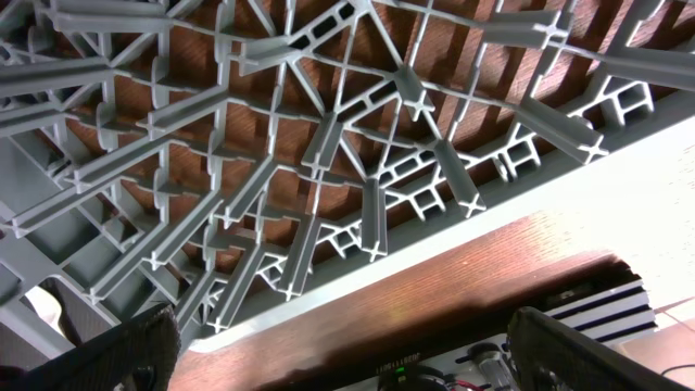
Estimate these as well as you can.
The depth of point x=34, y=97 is 23.5 centimeters.
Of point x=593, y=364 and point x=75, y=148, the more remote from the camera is point x=75, y=148.
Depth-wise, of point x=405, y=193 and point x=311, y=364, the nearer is point x=405, y=193.
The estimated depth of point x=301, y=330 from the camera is 33.5 centimeters.
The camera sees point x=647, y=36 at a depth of 20.3 centimeters.
